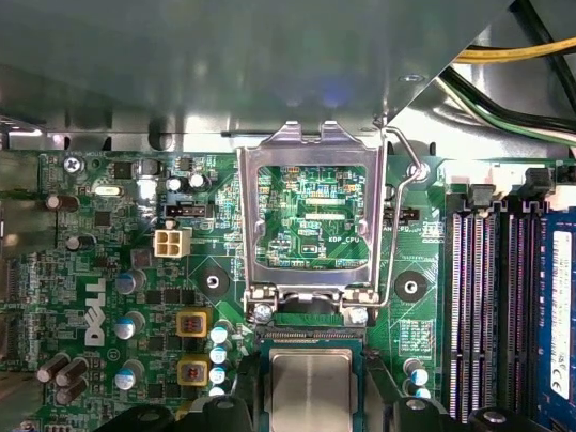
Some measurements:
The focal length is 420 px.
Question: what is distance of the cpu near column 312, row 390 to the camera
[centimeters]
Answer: Its depth is about 15.6 centimeters.

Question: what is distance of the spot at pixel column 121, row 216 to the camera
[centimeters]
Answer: Its depth is about 16.5 centimeters.

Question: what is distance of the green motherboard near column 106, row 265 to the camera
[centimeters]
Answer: Its depth is about 16.5 centimeters.

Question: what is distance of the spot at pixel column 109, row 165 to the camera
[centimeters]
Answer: Its depth is about 16.5 centimeters.

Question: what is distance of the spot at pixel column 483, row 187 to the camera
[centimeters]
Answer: Its depth is about 14.0 centimeters.

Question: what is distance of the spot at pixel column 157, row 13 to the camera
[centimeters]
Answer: Its depth is about 6.4 centimeters.

